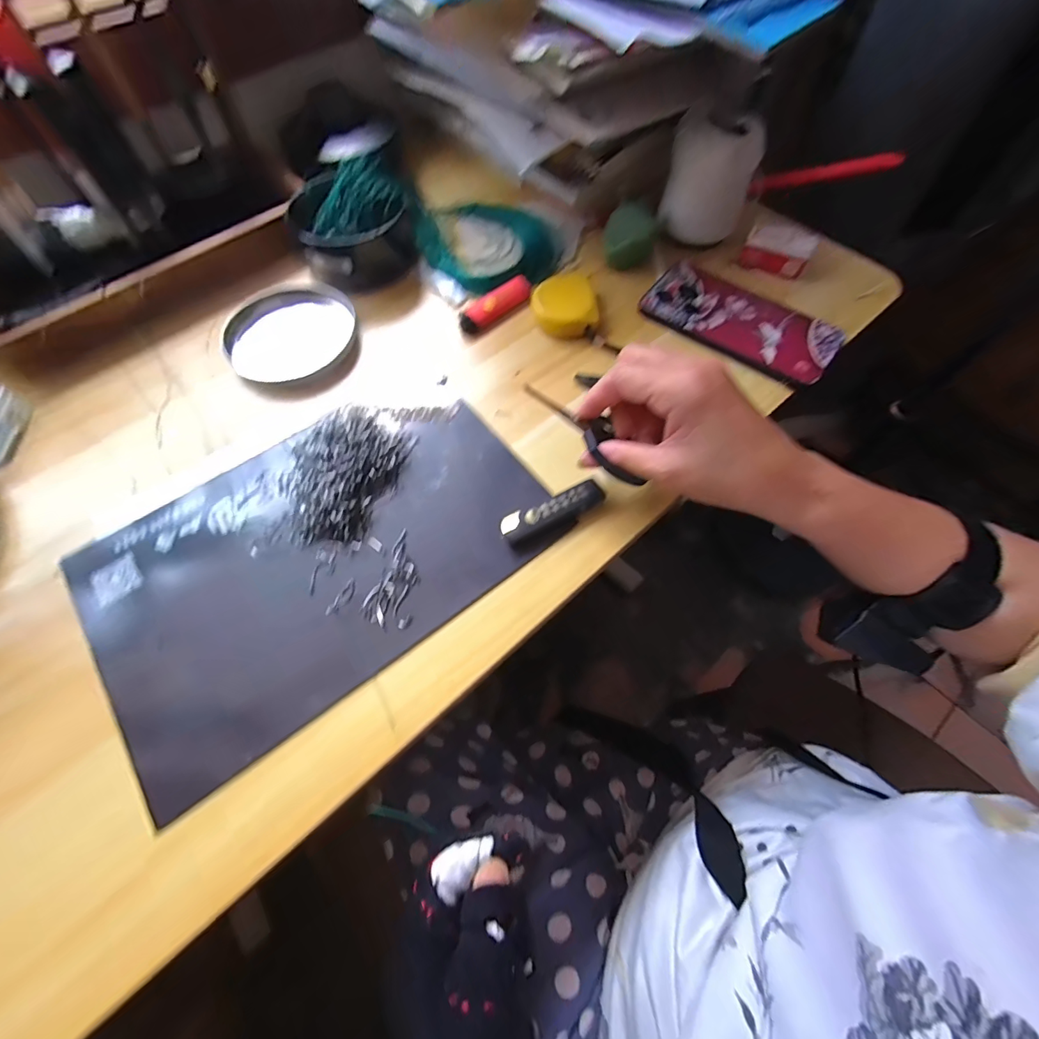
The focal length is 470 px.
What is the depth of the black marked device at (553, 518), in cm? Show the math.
Opposite edges: (502, 538), (604, 490)
Physical size ≈ 7.9 cm
Size in pixels = √((604 − 502)² + (538 − 490)²) = 113 px
Distance = focal length × physical size / size in pixels = 470 × 7.9 / 113 = 32.9 cm
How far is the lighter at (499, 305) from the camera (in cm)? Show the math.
Opposite edges: (460, 329), (530, 283)
Physical size ≈ 7.6 cm
Size in pixels = √((530 − 460)² + (329 − 283)²) = 84 px
Distance = focal length × physical size / size in pixels = 470 × 7.6 / 84 = 42.5 cm
